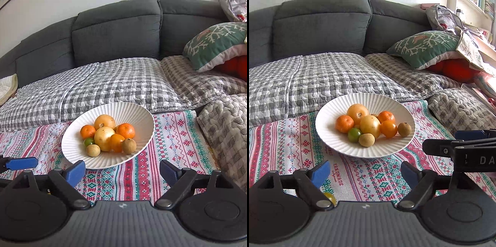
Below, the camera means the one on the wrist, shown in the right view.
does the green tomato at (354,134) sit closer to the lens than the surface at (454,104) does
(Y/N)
Y
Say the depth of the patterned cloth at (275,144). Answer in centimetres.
25.2cm
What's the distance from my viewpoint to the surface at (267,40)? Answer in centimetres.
55.2cm
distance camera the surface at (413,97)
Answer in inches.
15.9in
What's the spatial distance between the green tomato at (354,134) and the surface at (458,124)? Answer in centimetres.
28.6cm
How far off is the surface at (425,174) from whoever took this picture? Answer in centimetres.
9.6cm
